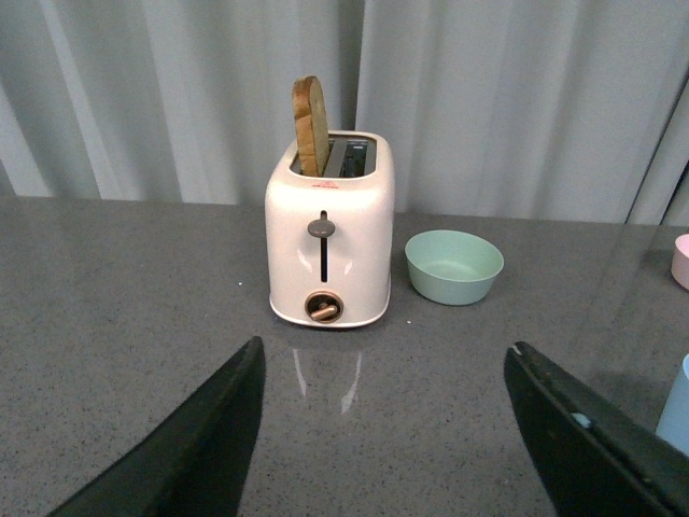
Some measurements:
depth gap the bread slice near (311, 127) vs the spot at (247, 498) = 11.0 cm.
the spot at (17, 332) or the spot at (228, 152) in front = The spot at (17, 332).
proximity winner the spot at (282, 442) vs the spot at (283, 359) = The spot at (282, 442).
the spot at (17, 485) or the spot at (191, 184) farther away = The spot at (191, 184).
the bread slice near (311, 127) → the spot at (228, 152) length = 32.1 cm.
